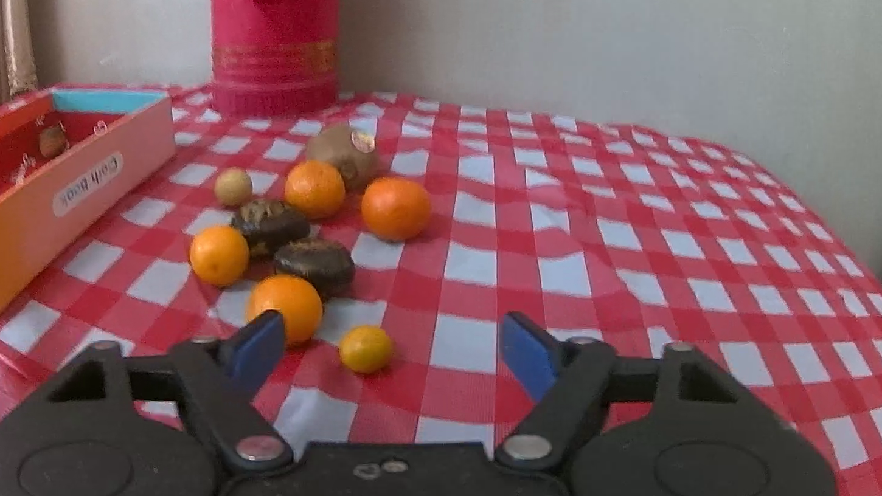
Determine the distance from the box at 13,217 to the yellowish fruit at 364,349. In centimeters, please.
20.6 cm
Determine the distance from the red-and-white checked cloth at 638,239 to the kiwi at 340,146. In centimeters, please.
22.1 cm
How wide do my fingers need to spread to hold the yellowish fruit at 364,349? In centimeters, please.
2.2 cm
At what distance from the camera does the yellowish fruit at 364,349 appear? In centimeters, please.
17.8 cm
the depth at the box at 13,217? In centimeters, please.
18.1 cm
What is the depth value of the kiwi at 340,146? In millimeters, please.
306 mm
